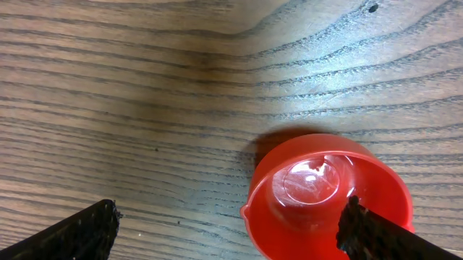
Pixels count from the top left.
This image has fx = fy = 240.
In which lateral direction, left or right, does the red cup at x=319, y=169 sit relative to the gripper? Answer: right
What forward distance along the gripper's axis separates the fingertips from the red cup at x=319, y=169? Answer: about 2.6cm
